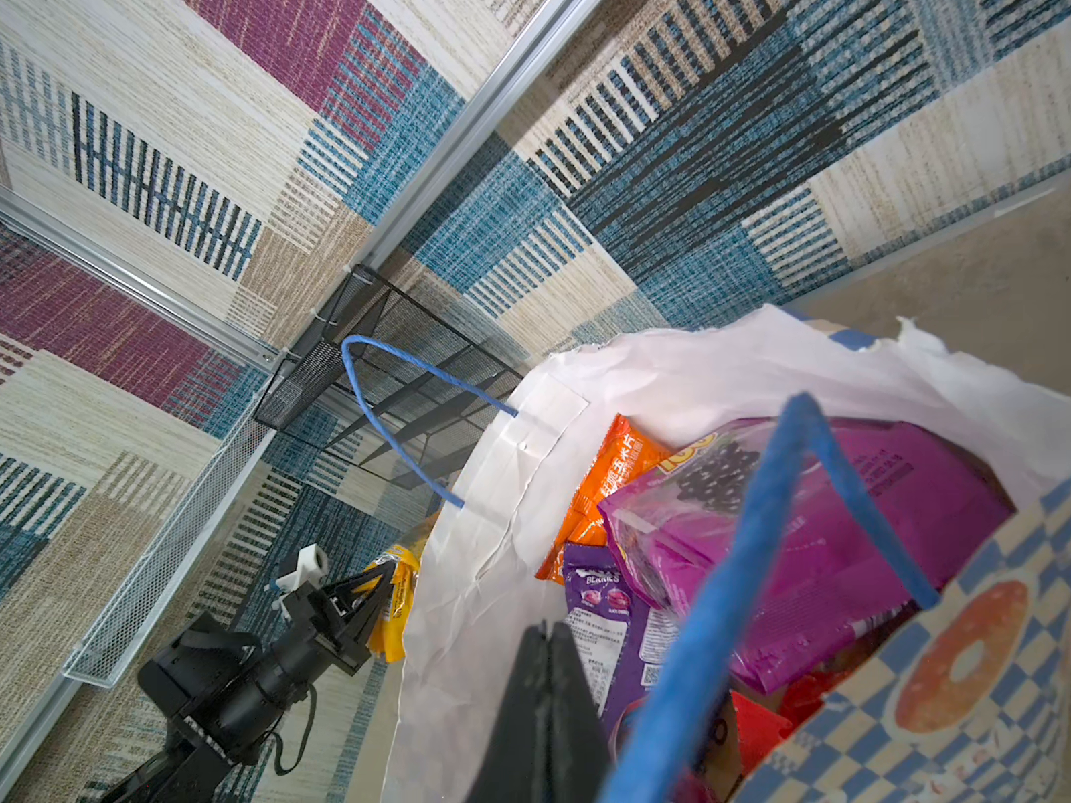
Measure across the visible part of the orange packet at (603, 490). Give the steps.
Physical span: about 13.0 cm
Endpoints: (541, 579), (643, 435)
Span in the image = sqrt((643 - 541)^2 + (579 - 435)^2) = 176 px
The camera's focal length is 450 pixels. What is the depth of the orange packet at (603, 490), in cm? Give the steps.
Distance from the camera = focal length * physical span / span in the image = 450 * 13.0 / 176 = 33.2 cm
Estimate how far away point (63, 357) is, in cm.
68.6
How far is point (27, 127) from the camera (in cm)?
57.4
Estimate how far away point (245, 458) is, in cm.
77.3
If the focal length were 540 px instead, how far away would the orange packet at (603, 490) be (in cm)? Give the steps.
Distance from the camera = focal length * physical span / span in the image = 540 * 13.0 / 176 = 39.9 cm
